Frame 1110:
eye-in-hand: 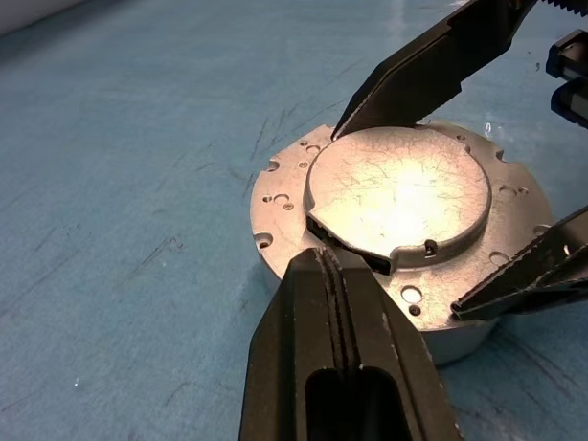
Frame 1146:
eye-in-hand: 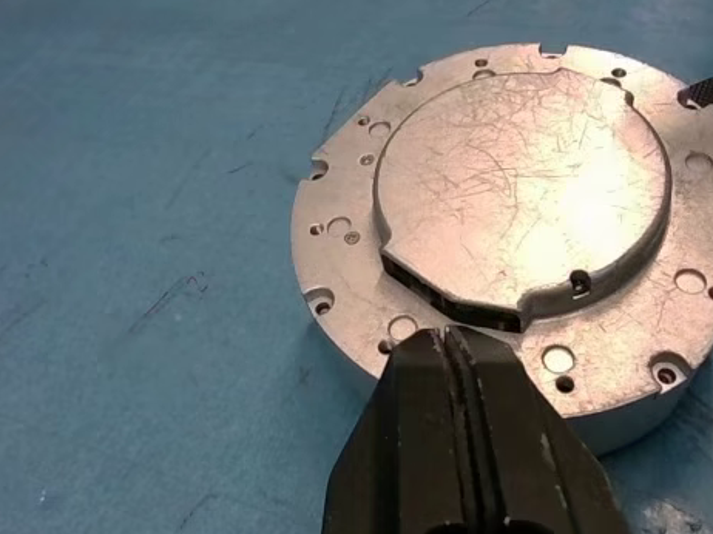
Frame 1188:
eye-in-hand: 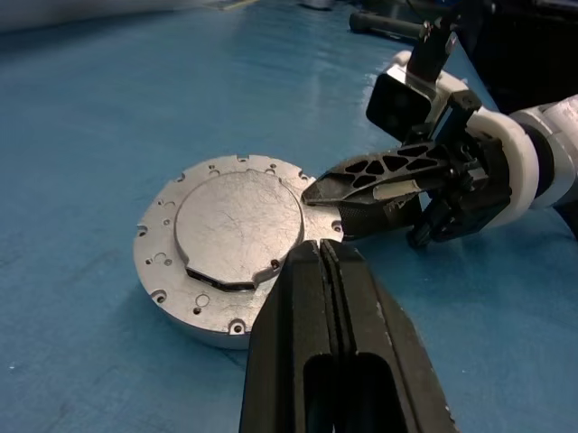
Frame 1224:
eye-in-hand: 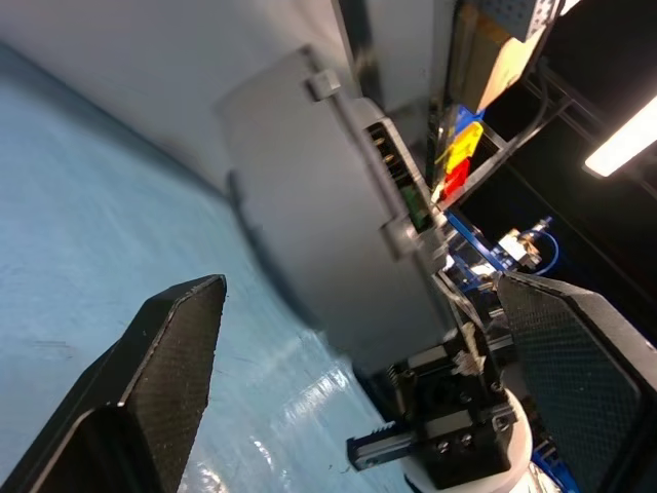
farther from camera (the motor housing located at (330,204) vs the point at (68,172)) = The point at (68,172)
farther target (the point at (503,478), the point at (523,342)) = The point at (503,478)
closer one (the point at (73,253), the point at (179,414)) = The point at (179,414)
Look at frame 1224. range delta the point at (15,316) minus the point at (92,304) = -59 millimetres
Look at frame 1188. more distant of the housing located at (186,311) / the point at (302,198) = The point at (302,198)
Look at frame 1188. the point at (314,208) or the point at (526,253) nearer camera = The point at (314,208)
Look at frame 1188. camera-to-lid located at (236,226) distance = 159 millimetres
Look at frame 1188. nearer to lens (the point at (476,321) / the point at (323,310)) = The point at (323,310)
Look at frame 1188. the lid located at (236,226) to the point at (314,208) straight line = 39 millimetres
